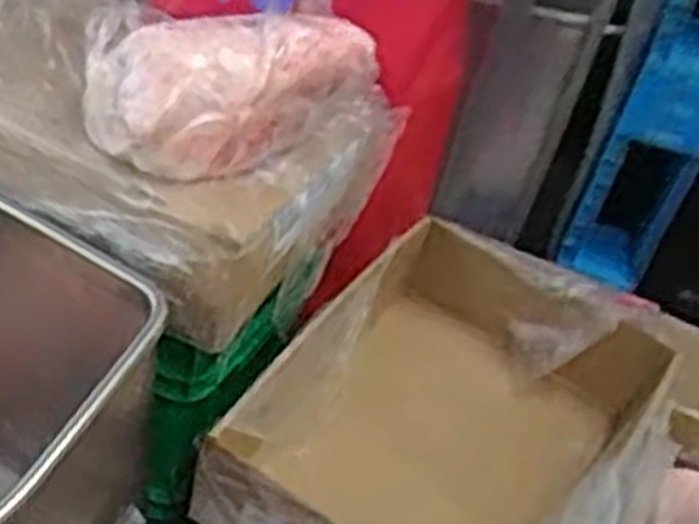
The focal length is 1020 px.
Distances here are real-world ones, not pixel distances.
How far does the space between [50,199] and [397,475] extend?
2.322 feet

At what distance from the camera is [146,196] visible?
1.141 m

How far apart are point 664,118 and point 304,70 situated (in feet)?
3.450

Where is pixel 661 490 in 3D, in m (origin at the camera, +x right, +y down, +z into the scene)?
(0.371, 0.289, 1.417)

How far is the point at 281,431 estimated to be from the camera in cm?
150.9

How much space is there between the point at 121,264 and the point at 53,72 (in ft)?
1.175

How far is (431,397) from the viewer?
5.623 feet

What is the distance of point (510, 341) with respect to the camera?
1.715 m

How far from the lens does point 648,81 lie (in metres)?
2.057

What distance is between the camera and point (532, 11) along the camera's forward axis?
199.0cm

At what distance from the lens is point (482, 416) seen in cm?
168.8

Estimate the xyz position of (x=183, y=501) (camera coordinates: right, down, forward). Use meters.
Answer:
(-0.221, 0.322, 1.360)

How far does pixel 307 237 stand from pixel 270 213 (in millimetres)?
126

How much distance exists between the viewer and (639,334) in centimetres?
162.5

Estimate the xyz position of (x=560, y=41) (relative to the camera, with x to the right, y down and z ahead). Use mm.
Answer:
(358, -398, 2058)

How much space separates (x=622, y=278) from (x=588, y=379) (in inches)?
25.32

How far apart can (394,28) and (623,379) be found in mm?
648

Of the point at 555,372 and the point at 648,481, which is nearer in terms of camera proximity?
the point at 648,481

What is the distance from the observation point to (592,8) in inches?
78.52
